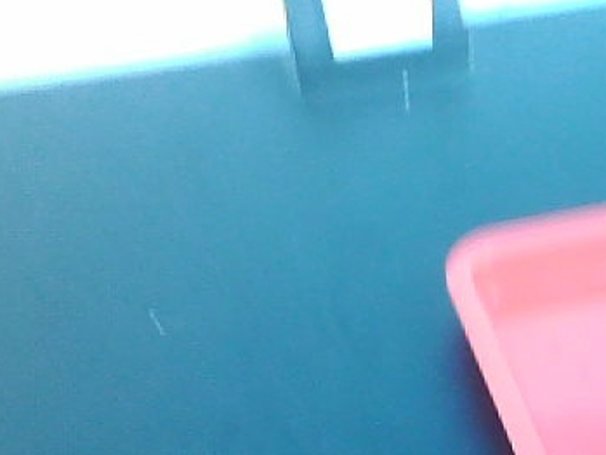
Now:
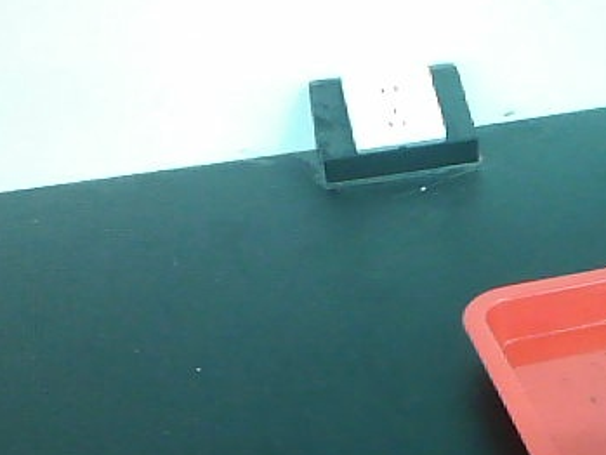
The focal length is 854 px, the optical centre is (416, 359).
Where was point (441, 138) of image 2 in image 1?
[428, 42]
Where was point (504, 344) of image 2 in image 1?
[490, 306]
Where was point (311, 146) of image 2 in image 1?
[284, 49]
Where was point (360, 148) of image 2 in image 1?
[337, 53]
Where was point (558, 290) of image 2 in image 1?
[551, 244]
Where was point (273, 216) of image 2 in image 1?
[241, 134]
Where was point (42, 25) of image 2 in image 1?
out of view
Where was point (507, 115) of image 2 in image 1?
[502, 14]
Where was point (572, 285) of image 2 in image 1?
[566, 238]
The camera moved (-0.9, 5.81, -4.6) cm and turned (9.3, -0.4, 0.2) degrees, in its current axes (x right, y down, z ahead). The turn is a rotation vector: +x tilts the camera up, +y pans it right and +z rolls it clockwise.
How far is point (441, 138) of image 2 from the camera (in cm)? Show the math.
In image 1: (428, 42)
Lens distortion: small
Corrected for the turn = (428, 42) rotated by (-9.3, 0.4, -0.2) degrees = (432, 192)
Disparity in y = 192 - 138 = 54 px
Pixels from centre = 192 - 359 = -167 px
Depth = (focal length · move down - pixels from centre · move ahead) / disparity = (854 · 5.81 - (-167) · (-4.6)) / 54 = (4961.74 - 768.2) / 54 = 4193.54 / 54 = 77.7 cm
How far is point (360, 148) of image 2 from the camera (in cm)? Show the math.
In image 1: (337, 53)
Lens distortion: small
Corrected for the turn = (337, 53) rotated by (-9.3, 0.4, -0.2) degrees = (345, 202)
Disparity in y = 202 - 148 = 54 px
Pixels from centre = 202 - 359 = -157 px
Depth = (focal length · move down - pixels from centre · move ahead) / disparity = (854 · 5.81 - (-157) · (-4.6)) / 54 = (4961.74 - 722.2) / 54 = 4239.54 / 54 = 78.5 cm
